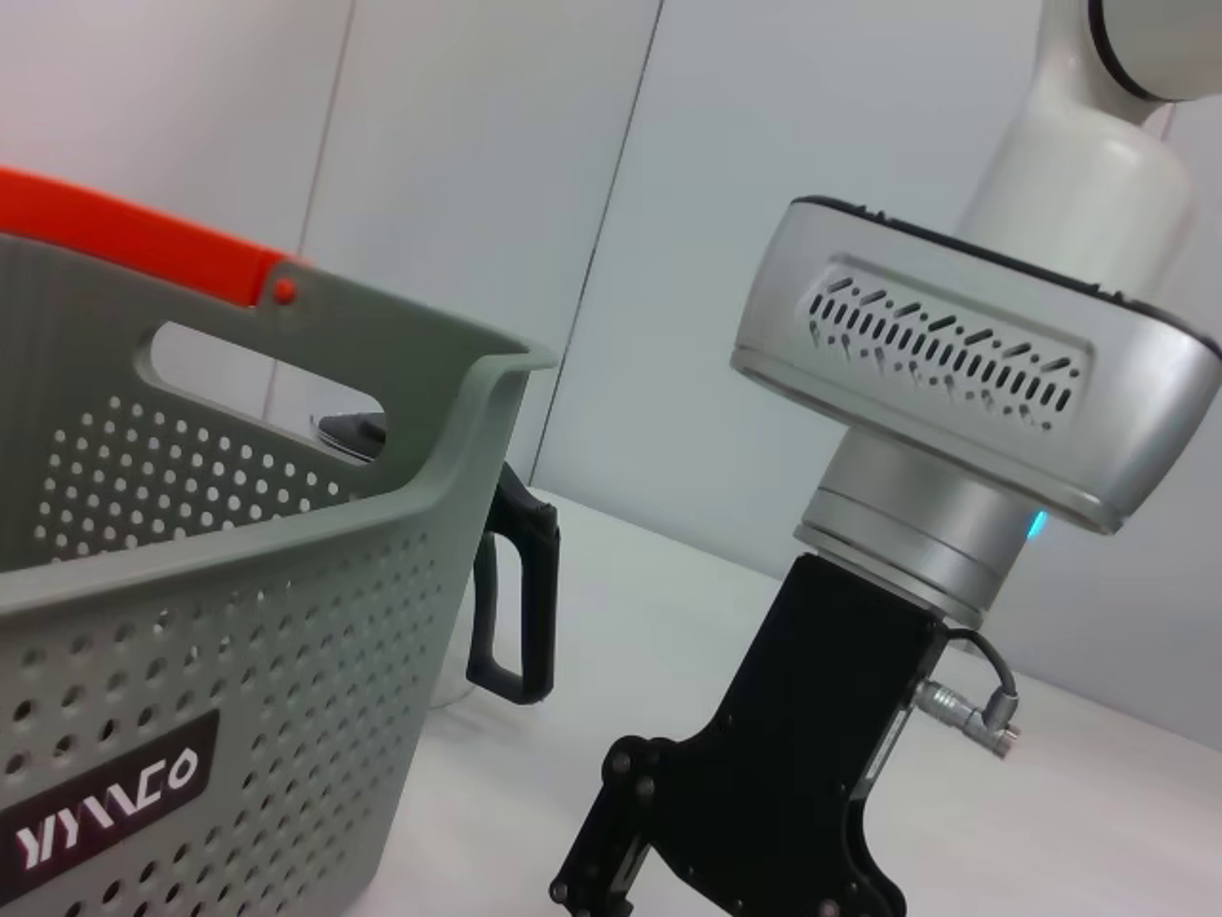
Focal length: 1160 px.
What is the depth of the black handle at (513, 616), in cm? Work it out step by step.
True size: about 9.7 cm
Edges: (508, 699), (523, 486)
Size in the image = sqrt((523 - 508)^2 + (699 - 486)^2) = 214 px
Distance = focal length * true size / size in the image = 1160 * 9.7 / 214 = 52.6 cm
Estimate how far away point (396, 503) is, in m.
0.288
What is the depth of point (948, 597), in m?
0.304
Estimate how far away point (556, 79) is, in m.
0.818
